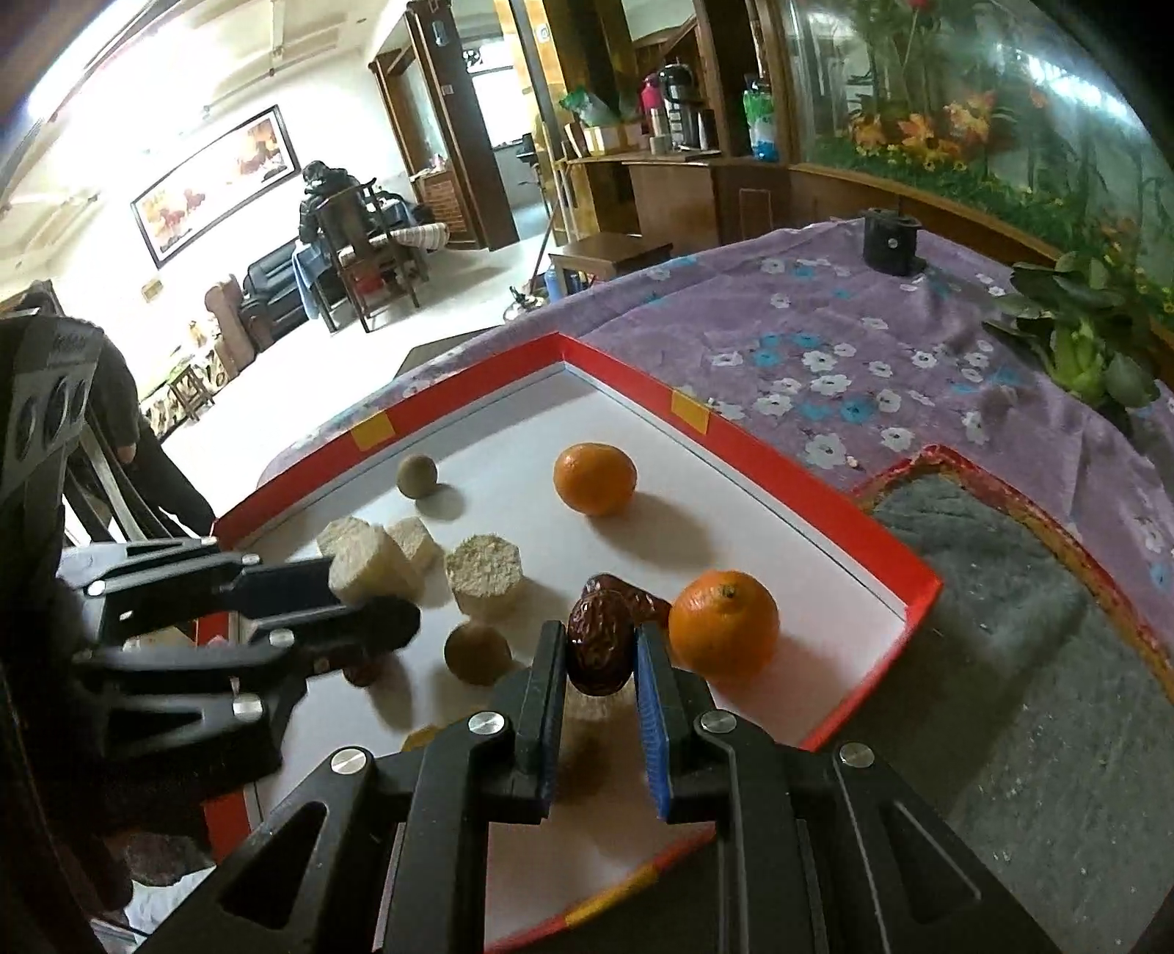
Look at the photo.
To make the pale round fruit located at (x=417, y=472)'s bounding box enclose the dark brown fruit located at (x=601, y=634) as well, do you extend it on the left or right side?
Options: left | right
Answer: right
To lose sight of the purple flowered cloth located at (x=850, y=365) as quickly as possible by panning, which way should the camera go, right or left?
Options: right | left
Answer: left
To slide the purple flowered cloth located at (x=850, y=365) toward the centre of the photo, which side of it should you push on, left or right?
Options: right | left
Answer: right
